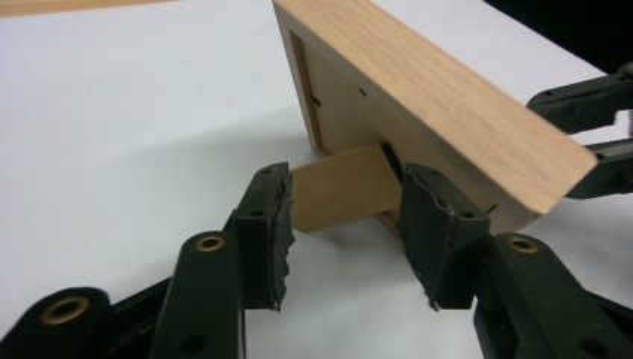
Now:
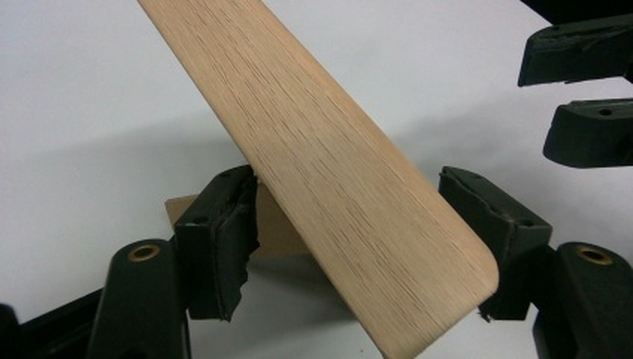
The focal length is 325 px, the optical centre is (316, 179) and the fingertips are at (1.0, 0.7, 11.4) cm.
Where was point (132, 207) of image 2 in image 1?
[210, 198]
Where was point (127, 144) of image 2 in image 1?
[201, 145]
